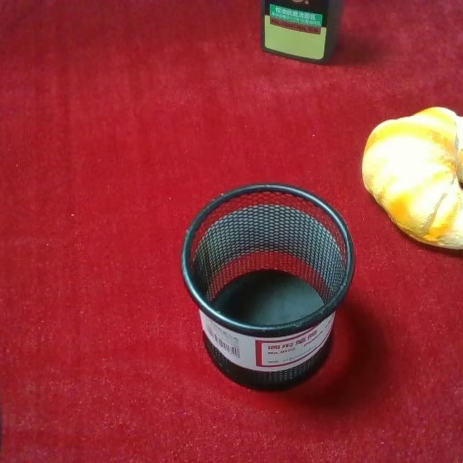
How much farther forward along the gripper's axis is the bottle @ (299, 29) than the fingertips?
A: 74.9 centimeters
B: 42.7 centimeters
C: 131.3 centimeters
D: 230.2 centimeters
B
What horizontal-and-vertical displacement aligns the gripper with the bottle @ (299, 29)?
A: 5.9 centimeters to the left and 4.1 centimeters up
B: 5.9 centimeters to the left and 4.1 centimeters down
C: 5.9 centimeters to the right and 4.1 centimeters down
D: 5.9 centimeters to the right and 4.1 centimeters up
D
